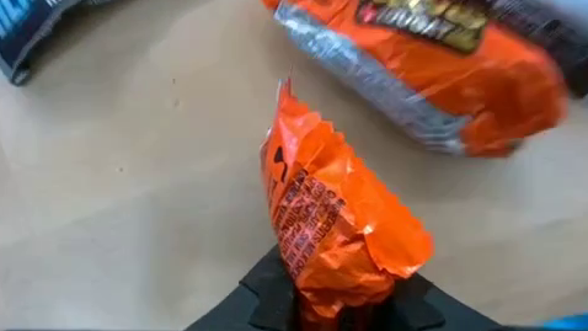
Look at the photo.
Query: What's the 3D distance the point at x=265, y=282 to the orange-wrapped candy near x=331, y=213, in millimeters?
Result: 18 millimeters
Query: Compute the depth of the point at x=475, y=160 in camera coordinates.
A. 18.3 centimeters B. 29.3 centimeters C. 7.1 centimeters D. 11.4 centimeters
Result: D
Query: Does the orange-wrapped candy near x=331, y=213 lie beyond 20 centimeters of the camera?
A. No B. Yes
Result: A
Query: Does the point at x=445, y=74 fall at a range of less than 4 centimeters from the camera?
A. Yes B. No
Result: B
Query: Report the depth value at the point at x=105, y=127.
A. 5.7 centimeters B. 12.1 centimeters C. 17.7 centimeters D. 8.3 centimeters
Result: B
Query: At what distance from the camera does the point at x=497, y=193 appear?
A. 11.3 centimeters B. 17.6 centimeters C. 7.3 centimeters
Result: A
